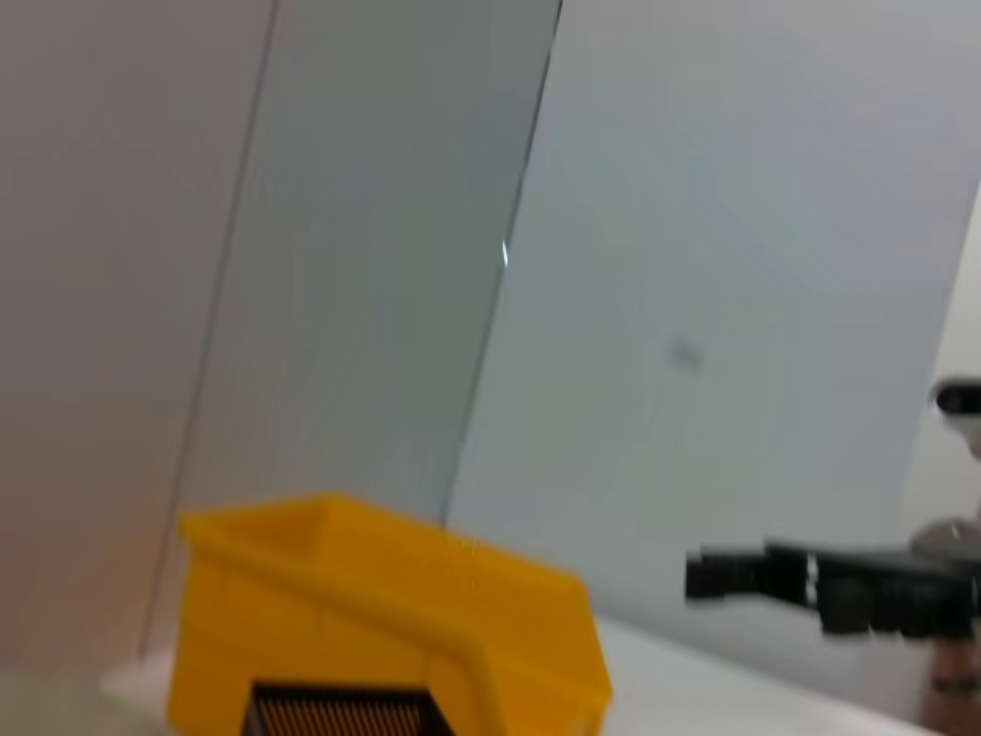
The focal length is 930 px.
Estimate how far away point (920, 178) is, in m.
0.83
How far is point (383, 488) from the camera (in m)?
0.83
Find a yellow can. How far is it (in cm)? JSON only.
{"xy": [382, 614], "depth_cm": 44.0}
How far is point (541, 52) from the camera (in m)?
0.91
